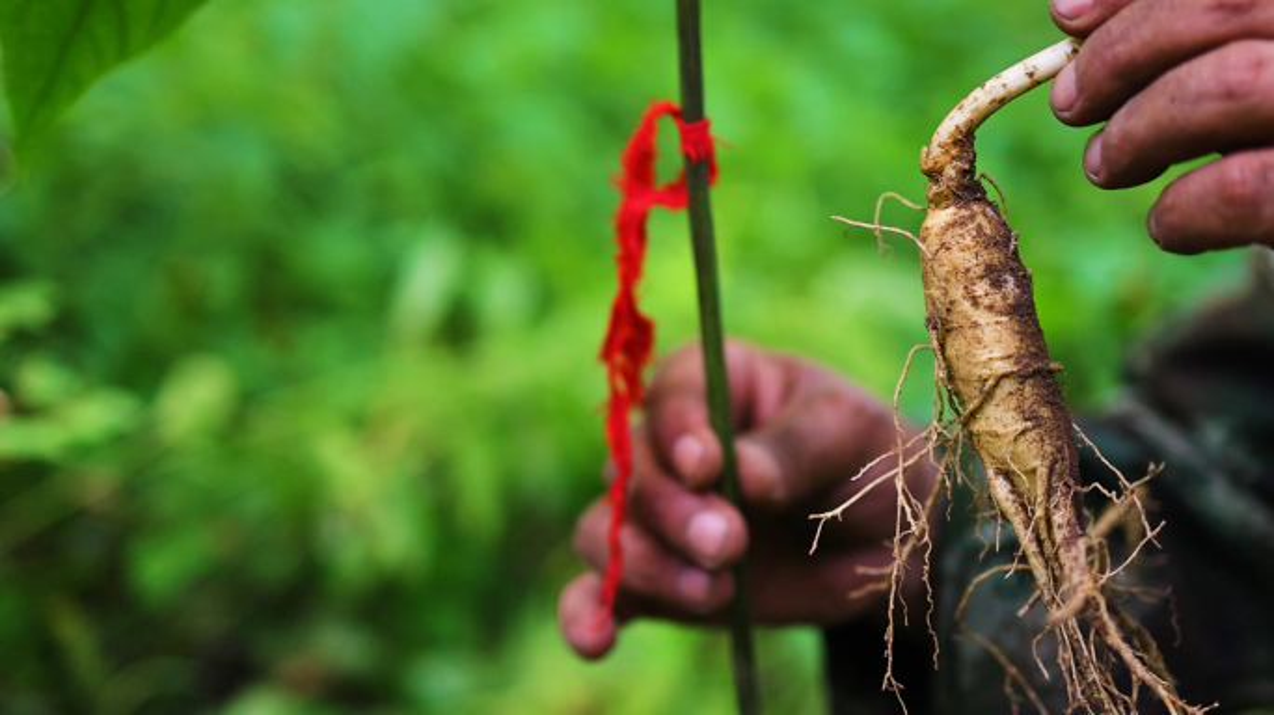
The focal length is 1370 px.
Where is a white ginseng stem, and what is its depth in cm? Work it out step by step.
Position in the image: (1002, 92)
Opposite edges: (928, 148), (1077, 40)
Apparent size = √((1077 - 928)² + (148 - 40)²) = 184 px
Real size ≈ 4.6 cm
Depth = focal length · real size / apparent size = 1370 · 4.6 / 184 = 34.2 cm
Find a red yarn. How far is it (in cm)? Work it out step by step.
Position in the image: (626, 313)
Opposite edges: (604, 611), (664, 101)
Apparent size = √((664 - 604)² + (611 - 101)²) = 514 px
Real size ≈ 15.5 cm
Depth = focal length · real size / apparent size = 1370 · 15.5 / 514 = 41.3 cm
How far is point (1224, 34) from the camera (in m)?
0.318
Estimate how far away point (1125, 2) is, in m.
0.328
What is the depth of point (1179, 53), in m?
0.321
